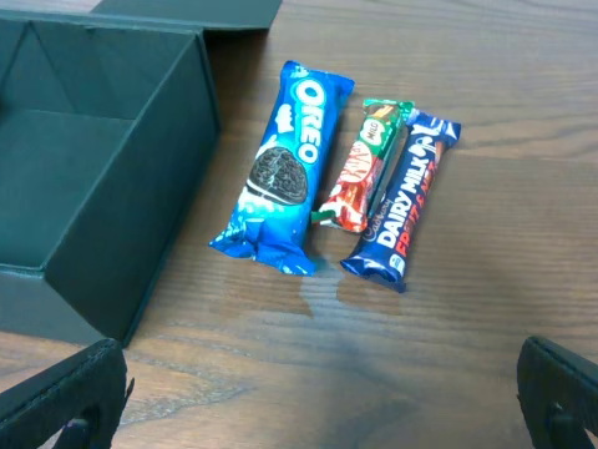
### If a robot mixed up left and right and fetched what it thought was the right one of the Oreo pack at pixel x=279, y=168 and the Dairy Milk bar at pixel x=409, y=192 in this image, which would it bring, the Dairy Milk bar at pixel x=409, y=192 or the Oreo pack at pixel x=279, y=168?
the Oreo pack

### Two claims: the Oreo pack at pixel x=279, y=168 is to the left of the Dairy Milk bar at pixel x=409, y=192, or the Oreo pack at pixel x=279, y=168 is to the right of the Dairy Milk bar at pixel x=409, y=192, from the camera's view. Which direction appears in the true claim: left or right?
left

